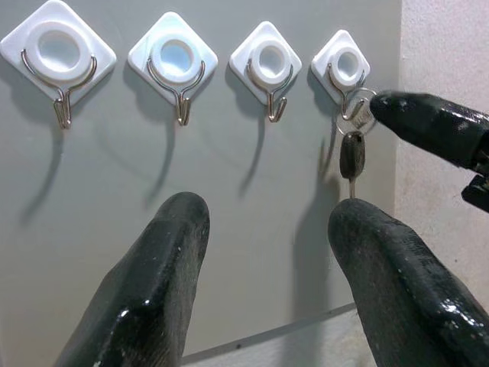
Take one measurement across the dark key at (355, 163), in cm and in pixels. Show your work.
Physical size ~ 2.0 cm
Edges: (339, 163), (364, 163)
Apparent size = 364 - 339 = 25 px
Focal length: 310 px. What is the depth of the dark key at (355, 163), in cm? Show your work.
Distance from the camera = focal length * physical size / apparent size = 310 * 2.0 / 25 = 24.8 cm
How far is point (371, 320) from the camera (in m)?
0.076
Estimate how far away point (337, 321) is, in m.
0.270
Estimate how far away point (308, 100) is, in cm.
21.9
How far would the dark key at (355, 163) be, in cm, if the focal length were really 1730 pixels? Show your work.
Distance from the camera = focal length * physical size / apparent size = 1730 * 2.0 / 25 = 138.4 cm
